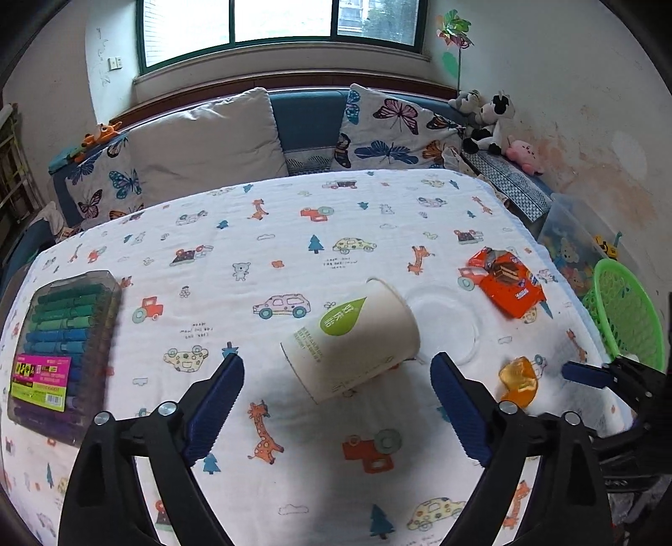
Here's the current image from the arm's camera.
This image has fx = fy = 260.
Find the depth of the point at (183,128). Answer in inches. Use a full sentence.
The point at (183,128) lies at roughly 27.3 inches from the camera.
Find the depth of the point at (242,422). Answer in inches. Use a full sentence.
The point at (242,422) lies at roughly 6.9 inches from the camera.
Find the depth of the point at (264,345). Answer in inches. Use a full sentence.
The point at (264,345) lies at roughly 8.6 inches from the camera.
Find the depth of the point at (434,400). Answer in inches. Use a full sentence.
The point at (434,400) lies at roughly 7.5 inches from the camera.
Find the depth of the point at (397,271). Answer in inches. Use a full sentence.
The point at (397,271) lies at roughly 11.0 inches from the camera.
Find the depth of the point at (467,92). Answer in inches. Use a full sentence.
The point at (467,92) lies at roughly 39.6 inches from the camera.
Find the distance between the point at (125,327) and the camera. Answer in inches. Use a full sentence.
Measured from the camera, the point at (125,327) is 8.6 inches away.
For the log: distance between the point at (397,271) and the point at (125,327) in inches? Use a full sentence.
As the crow flies, the point at (397,271) to the point at (125,327) is 12.5 inches.
